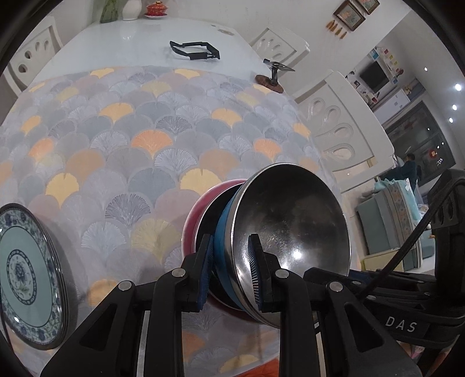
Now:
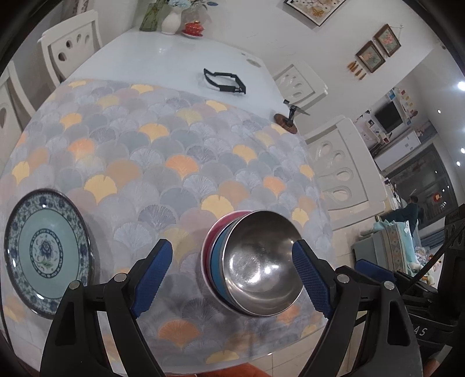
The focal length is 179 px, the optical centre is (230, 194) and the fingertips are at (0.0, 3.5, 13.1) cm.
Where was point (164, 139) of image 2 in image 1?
[128, 117]
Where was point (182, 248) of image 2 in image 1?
[163, 242]
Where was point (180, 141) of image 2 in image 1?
[147, 116]
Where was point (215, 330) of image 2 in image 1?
[223, 336]
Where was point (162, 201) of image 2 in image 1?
[130, 188]
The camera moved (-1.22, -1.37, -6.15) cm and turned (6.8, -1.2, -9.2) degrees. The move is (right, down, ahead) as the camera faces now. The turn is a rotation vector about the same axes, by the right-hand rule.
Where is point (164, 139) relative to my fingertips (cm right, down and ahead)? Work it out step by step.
Same point in image 1: (128, 117)
Lens distortion: too large to triangulate
Depth by eye ~ 30.3 cm
Right of the camera ~ -12.1 cm
Down from the camera ~ -10.0 cm
From the fingertips = (right, down, depth) - fingertips = (-12.1, -10.0, 30.3) - (0.0, 3.5, 13.1) = (-12.1, -13.5, 17.2) cm
Would closing now pinch that exact spot? no
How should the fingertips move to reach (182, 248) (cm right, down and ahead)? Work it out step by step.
Same point in image 1: (163, 242)
Lens distortion: too large to triangulate
Depth by eye ~ 24.0 cm
Right of the camera ~ -6.8 cm
Down from the camera ~ 7.7 cm
From the fingertips = (right, down, depth) - fingertips = (-6.8, 7.7, 24.0) - (0.0, 3.5, 13.1) = (-6.8, 4.2, 10.9) cm
Would closing now pinch that exact spot? no
